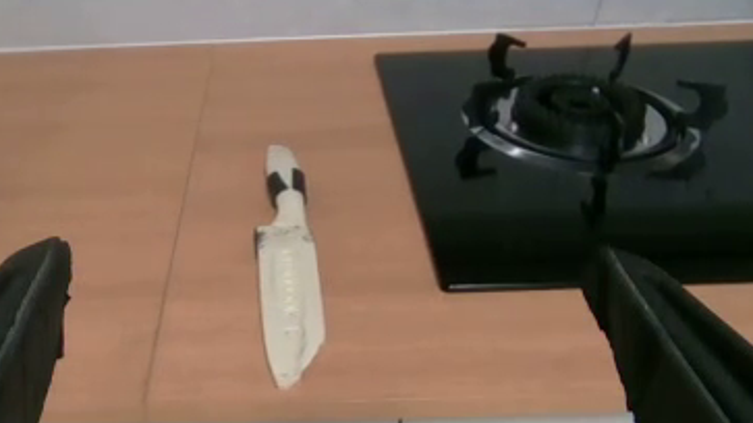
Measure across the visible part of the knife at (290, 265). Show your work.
True size: about 4.1 cm
Endpoints: (257, 269), (315, 263)
Apparent size = sqrt((315 - 257)^2 + (269 - 263)^2) = 58 px
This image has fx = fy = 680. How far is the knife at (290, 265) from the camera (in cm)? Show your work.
Distance from the camera = focal length * true size / apparent size = 680 * 4.1 / 58 = 48.1 cm
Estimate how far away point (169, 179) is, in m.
0.598
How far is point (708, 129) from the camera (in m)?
0.630
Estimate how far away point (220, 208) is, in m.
0.559
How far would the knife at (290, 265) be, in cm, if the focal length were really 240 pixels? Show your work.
Distance from the camera = focal length * true size / apparent size = 240 * 4.1 / 58 = 17.0 cm
